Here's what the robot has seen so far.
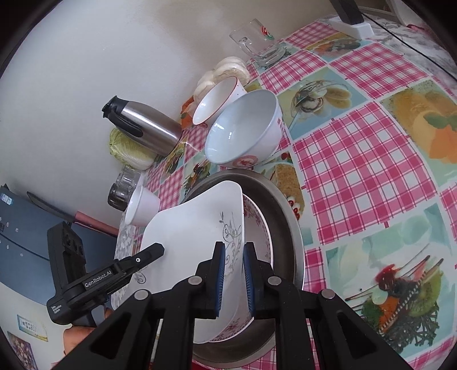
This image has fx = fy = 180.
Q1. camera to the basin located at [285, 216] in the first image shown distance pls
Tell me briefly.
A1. It's roughly 0.134 m from the lens.

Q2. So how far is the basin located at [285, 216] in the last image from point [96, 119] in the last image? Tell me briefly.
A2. It comes to 0.880 m.

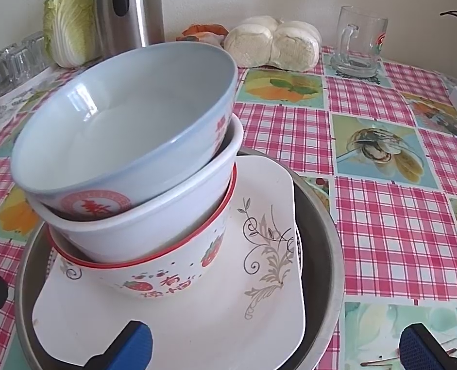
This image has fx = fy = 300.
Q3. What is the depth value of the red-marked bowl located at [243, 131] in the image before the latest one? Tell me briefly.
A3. Maybe 0.228 m.

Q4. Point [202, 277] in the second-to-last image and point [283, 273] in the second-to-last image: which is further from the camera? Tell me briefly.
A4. I think point [283, 273] in the second-to-last image.

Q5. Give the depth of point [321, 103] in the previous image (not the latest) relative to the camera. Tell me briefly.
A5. The camera is 0.182 m from point [321, 103] in the previous image (not the latest).

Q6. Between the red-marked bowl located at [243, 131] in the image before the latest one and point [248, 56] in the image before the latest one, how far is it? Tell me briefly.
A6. roughly 0.437 m

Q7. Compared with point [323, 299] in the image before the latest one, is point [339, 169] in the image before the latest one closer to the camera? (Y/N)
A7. N

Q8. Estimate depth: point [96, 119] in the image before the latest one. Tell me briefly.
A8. Around 0.561 m.

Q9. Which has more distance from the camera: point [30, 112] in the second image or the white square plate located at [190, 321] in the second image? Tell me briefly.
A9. That's point [30, 112] in the second image.

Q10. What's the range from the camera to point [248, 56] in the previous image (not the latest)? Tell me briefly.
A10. Maybe 0.433 m.

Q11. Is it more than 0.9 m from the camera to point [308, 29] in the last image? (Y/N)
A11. N

